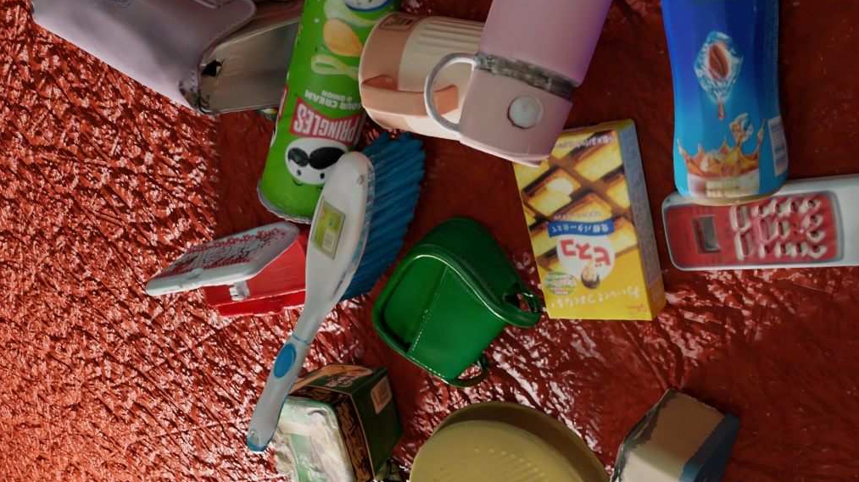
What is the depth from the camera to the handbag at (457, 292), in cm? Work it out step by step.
Opposite edges: (498, 243), (394, 351)
Actual size across the view: about 12.5 cm
Size in the image = sqrt((498 - 394)^2 + (351 - 243)^2) = 150 px
Focal length: about 780 px
Distance = focal length * actual size / size in the image = 780 * 12.5 / 150 = 65.0 cm
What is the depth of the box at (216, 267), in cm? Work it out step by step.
Opposite edges: (145, 290), (307, 246)
Actual size across the view: about 16.9 cm
Size in the image = sqrt((307 - 145)^2 + (290 - 246)^2) = 168 px
Distance = focal length * actual size / size in the image = 780 * 16.9 / 168 = 78.5 cm
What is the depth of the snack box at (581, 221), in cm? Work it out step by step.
Opposite edges: (572, 128), (606, 319)
Actual size across the view: about 14.0 cm
Size in the image = sqrt((606 - 572)^2 + (319 - 128)^2) = 194 px
Distance = focal length * actual size / size in the image = 780 * 14.0 / 194 = 56.3 cm
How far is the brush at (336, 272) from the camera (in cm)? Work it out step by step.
Opposite edges: (383, 134), (263, 450)
Actual size across the view: about 29.1 cm
Size in the image = sqrt((383 - 263)^2 + (450 - 134)^2) = 338 px
Distance = focal length * actual size / size in the image = 780 * 29.1 / 338 = 67.2 cm
